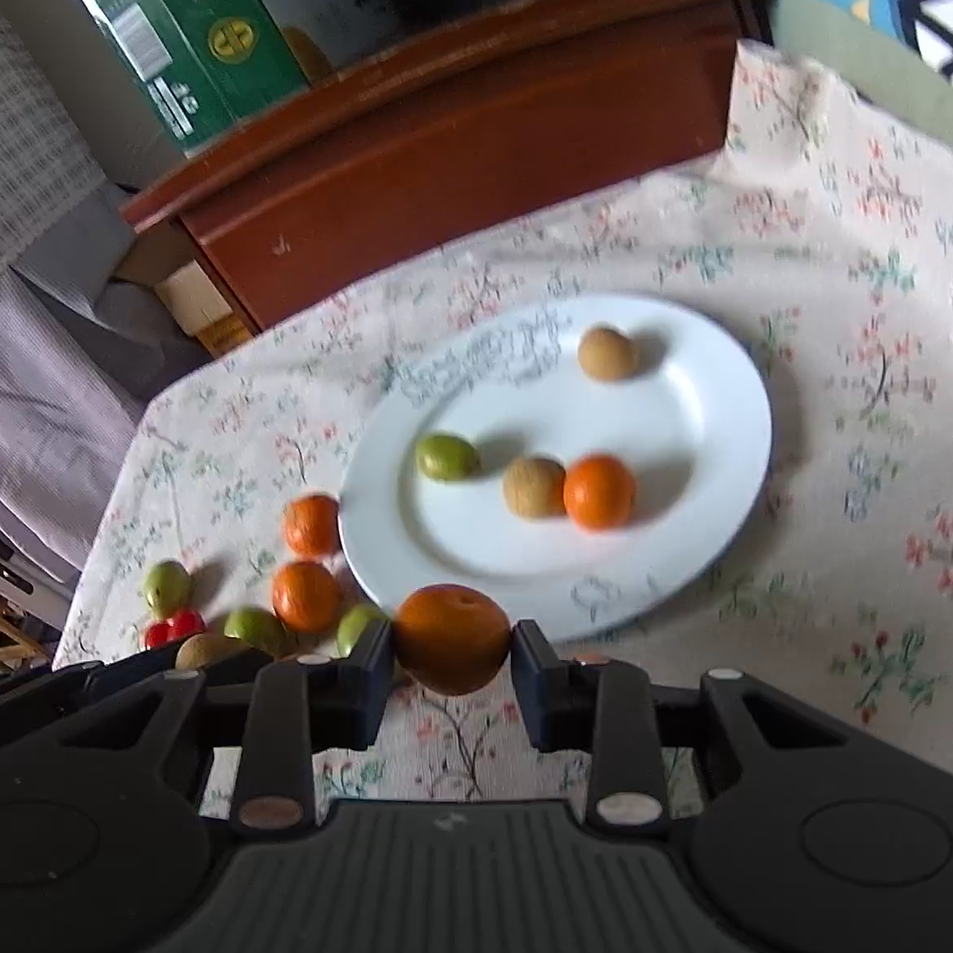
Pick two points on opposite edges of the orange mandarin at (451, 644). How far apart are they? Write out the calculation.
Real size ≈ 2.6 cm
Edge pixels: (451, 585), (451, 696)
Size in pixels = 696 − 585 = 111 px
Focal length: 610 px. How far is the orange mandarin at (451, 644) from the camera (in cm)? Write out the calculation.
Distance = focal length × real size ÷ size in pixels = 610 × 2.6 ÷ 111 = 14.3 cm
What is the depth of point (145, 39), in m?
0.284
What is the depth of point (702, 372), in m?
0.259
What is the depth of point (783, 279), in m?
0.281
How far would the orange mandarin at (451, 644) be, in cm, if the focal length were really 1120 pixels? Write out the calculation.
Distance = focal length × real size ÷ size in pixels = 1120 × 2.6 ÷ 111 = 26.2 cm
